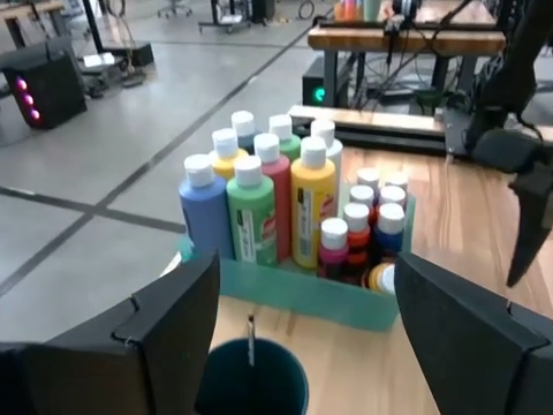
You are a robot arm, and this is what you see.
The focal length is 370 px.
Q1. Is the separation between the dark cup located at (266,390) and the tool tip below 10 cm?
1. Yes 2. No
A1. 2

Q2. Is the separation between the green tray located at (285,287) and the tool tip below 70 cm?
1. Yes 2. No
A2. 1

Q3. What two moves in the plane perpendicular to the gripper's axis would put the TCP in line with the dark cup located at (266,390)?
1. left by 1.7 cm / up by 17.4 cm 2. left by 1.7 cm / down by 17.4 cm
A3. 2

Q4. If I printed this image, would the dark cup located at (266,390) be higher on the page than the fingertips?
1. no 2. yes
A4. 1

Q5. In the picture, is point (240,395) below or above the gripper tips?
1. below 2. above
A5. 1

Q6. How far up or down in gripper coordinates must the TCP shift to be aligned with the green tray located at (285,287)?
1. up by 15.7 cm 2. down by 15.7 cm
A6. 2

